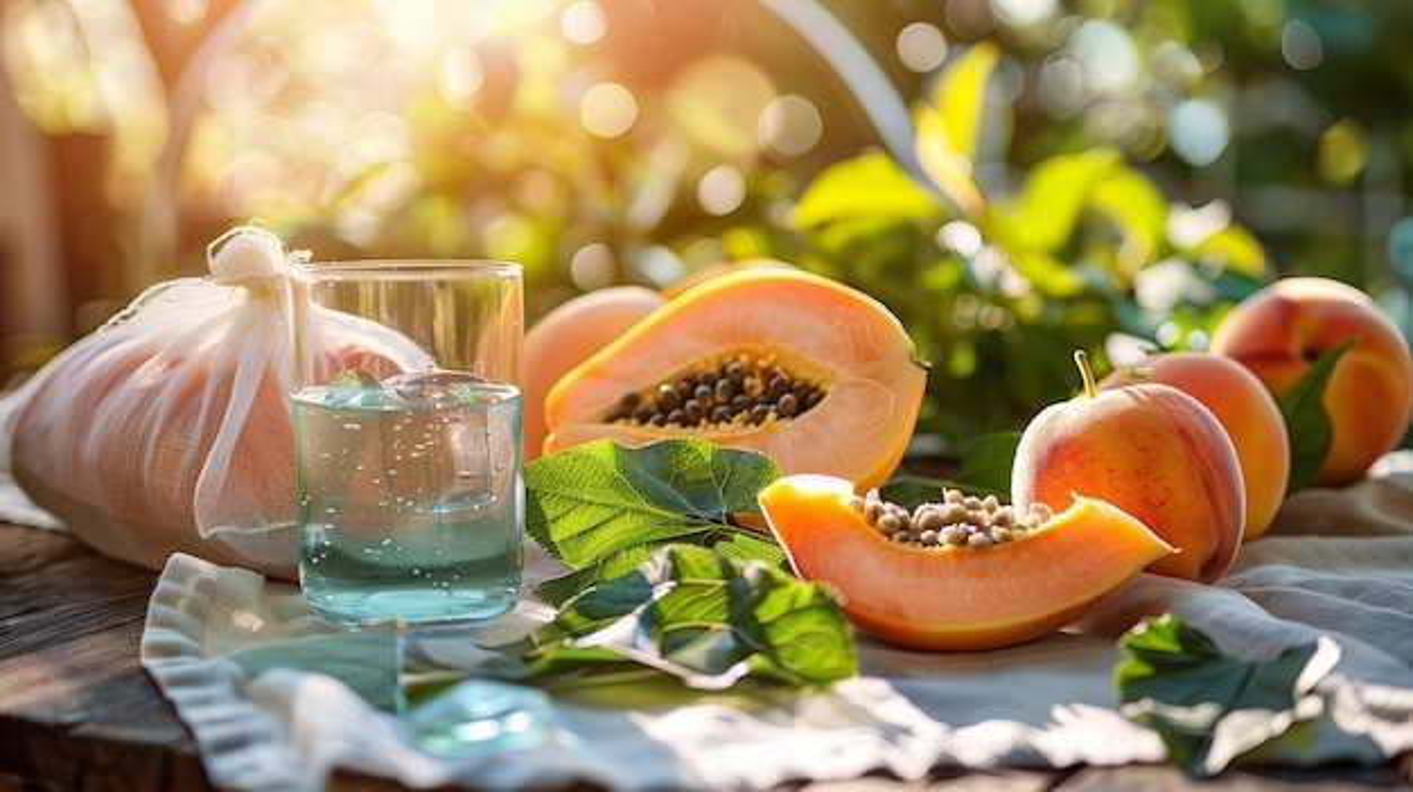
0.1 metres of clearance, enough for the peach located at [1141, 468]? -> Yes
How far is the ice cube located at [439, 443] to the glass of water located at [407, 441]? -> Roughly 0.010 metres.
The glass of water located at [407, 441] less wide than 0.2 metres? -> Yes
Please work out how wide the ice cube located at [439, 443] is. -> 0.032 metres, roughly.
